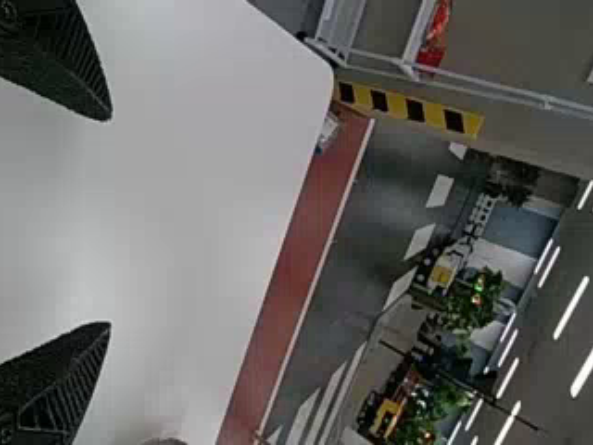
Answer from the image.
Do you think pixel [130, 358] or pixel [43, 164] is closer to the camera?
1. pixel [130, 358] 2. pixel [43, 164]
2.
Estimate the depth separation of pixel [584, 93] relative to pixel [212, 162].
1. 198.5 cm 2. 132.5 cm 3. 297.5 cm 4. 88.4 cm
2.
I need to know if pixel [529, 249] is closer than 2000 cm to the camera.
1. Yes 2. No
1.
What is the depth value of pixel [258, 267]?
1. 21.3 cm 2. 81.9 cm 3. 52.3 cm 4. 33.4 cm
3.
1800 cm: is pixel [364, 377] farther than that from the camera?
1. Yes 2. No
2.
